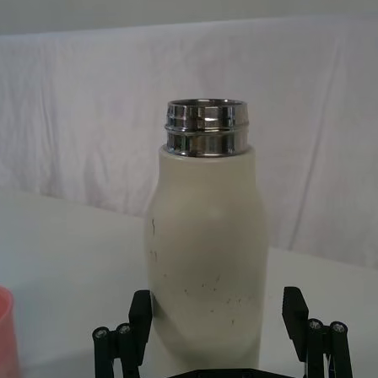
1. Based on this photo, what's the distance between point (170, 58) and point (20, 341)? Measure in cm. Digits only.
42.8
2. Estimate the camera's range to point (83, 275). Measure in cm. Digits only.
41.6
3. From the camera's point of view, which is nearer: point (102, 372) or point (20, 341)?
point (102, 372)
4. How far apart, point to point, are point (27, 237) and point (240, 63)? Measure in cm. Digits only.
41.1
